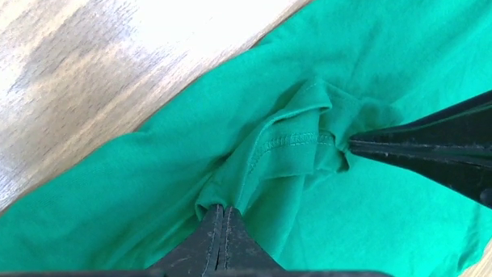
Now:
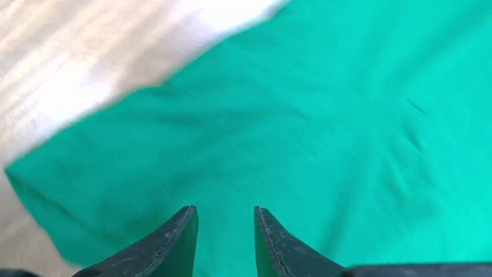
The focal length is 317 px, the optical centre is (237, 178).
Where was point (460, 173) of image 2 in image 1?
hidden
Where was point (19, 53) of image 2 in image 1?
out of view
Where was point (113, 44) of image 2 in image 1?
[5, 31]
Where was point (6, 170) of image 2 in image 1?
out of view
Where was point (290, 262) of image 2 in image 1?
on the gripper
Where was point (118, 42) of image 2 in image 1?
[12, 29]
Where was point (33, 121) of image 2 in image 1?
out of view
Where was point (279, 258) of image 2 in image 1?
on the gripper
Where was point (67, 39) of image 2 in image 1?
out of view
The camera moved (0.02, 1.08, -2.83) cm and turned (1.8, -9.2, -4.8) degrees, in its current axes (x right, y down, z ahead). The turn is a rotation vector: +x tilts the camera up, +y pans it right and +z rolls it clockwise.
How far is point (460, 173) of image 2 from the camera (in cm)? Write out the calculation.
Same point in image 1: hidden, so can't triangulate
Depth by eye: about 25.3 cm
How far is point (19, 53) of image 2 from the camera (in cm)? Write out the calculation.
Same point in image 1: out of view, so can't triangulate
Depth by eye: about 15.3 cm
